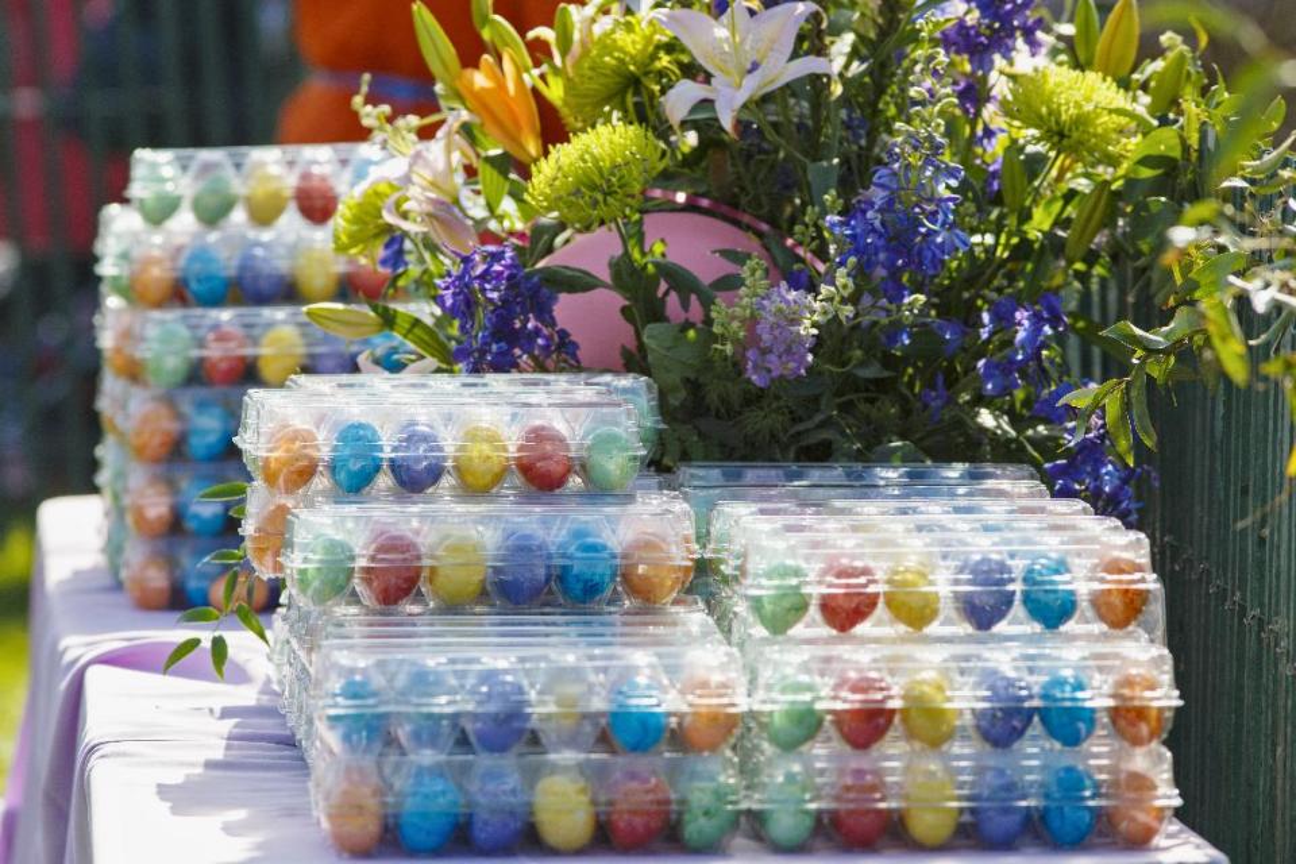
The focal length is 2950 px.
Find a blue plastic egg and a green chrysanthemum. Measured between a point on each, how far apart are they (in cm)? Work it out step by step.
Blue plastic egg: pixel (428, 810), depth ≈ 187.3 cm
Green chrysanthemum: pixel (597, 176), depth ≈ 232.8 cm
Gap in the image plane ≈ 45.4 cm
Depth gap = 232.8 − 187.3 = 45.5 cm
Total distance = √(gap in the image plane² + depth gap²) = √(45.4² + 45.5²) = 64.3 cm
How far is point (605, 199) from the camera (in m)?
2.344
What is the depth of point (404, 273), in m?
2.656
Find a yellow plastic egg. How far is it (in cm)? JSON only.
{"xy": [930, 803], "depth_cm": 190.4}
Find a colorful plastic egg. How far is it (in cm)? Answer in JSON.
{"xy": [496, 806], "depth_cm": 188.0}
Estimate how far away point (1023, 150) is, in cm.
251.0
